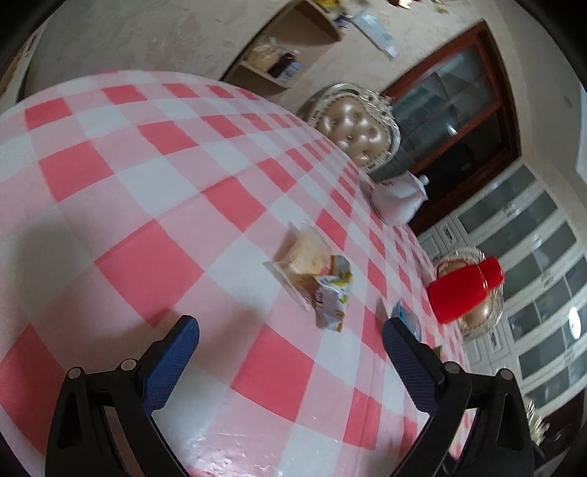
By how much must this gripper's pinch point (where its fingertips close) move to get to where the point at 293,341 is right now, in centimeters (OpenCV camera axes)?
(0.3, 3.0, 2.8)

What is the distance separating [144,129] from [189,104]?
0.114 m

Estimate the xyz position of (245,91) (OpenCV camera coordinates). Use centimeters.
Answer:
(-10.3, -37.9, 42.5)

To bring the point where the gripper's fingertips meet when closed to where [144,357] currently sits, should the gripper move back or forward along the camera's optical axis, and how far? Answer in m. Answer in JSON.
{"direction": "back", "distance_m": 0.062}

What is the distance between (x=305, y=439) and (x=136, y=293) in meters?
0.141

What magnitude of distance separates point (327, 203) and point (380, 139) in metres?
0.958

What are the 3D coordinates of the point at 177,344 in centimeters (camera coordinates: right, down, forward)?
(-4.9, 4.0, 8.4)

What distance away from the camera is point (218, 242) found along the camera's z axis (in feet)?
0.530

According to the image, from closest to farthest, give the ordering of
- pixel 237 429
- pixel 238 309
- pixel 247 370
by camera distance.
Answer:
pixel 237 429
pixel 247 370
pixel 238 309

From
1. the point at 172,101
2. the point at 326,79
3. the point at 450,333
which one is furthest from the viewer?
the point at 326,79

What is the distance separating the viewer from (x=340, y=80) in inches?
34.17

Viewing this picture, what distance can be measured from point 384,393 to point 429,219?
2.109 metres

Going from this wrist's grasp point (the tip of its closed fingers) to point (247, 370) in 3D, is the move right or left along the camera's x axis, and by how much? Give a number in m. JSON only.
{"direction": "left", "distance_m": 0.025}

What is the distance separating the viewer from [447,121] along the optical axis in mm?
1109

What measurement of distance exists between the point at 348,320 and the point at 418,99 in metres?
1.508

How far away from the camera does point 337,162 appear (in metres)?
0.543

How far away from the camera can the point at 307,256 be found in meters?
0.204

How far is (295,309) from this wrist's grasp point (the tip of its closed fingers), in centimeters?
4.8

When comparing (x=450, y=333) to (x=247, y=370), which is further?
(x=450, y=333)

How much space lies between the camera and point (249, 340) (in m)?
0.136

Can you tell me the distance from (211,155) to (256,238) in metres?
0.106

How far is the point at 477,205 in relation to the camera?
1465 mm

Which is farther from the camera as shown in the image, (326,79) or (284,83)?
(326,79)

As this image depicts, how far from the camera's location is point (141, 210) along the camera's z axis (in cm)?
12.7

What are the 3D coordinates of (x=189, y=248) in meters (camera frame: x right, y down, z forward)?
(-0.067, -0.003, 0.142)

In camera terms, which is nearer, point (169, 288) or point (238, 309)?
point (169, 288)

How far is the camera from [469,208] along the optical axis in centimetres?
152.2
